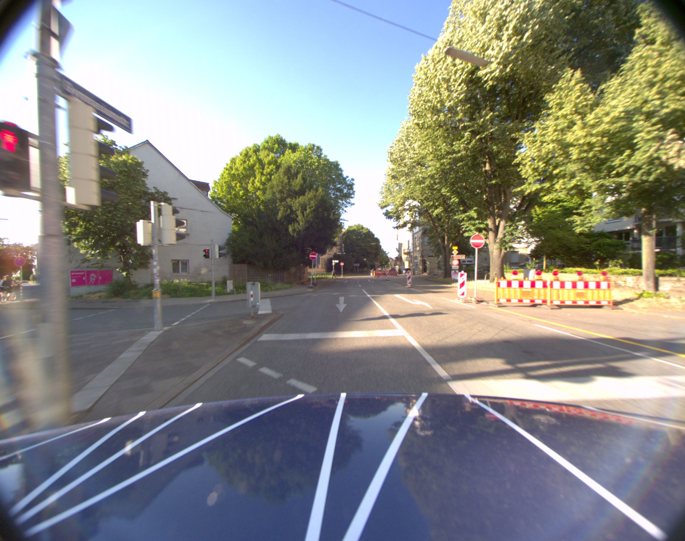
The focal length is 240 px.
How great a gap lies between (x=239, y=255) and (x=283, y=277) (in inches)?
170

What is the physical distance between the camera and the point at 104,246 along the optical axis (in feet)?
45.8

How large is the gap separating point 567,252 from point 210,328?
114ft

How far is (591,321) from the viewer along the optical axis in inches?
285

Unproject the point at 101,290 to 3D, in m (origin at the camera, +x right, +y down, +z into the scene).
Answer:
(-16.62, 1.17, 16.46)

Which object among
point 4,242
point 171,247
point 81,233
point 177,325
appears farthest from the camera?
point 4,242

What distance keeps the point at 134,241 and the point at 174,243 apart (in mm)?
794

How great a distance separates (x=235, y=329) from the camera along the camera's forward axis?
652 cm

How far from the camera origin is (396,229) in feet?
94.8

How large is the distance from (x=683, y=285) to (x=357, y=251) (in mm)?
70168

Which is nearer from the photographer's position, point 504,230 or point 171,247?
point 171,247

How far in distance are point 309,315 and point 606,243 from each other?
30496 millimetres

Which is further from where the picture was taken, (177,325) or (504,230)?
(504,230)

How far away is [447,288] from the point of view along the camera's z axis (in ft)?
60.9

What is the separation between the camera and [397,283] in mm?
24080

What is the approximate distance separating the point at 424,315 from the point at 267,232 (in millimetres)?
15747

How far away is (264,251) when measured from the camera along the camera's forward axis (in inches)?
782

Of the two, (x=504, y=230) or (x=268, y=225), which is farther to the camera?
(x=268, y=225)

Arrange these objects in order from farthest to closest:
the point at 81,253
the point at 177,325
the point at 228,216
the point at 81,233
the point at 228,216 → the point at 81,253 → the point at 81,233 → the point at 177,325

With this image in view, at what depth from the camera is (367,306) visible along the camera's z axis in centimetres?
1060

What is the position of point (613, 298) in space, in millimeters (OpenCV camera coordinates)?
(11035, 1050, 9842)

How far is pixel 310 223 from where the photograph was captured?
65.0ft

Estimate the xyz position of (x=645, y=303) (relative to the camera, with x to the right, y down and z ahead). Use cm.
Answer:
(1092, 111, 871)
